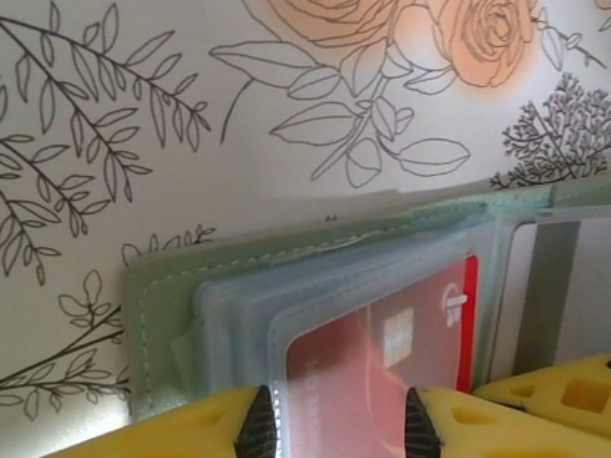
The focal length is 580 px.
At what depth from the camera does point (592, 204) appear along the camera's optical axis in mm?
153

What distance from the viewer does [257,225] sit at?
106mm

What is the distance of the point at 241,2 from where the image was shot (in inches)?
3.62

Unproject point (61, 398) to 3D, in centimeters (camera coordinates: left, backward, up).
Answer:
(4.0, -9.6, -2.8)

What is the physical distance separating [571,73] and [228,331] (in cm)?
10.5

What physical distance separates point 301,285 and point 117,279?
0.031m

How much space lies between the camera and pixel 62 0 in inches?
3.12

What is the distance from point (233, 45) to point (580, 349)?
0.429 feet

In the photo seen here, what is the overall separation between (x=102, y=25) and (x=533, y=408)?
0.122m

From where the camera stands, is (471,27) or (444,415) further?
(471,27)

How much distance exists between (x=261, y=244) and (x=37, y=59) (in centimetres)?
4.8

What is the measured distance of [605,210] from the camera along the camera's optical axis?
0.503ft

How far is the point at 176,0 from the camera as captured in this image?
8.7cm

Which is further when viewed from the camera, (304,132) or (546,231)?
(546,231)

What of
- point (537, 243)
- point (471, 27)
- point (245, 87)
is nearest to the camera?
point (245, 87)

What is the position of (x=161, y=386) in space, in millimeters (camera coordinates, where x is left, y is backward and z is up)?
(26, -105, -28)

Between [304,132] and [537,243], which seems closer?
[304,132]

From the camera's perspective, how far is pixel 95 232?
9.1 centimetres

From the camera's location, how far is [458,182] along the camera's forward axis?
0.423ft

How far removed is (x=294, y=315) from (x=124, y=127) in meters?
0.040

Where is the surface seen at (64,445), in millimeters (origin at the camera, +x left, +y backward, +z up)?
(40, -99, -36)

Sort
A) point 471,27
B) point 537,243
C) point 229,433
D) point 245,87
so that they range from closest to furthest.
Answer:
1. point 229,433
2. point 245,87
3. point 471,27
4. point 537,243

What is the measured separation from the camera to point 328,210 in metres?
0.113
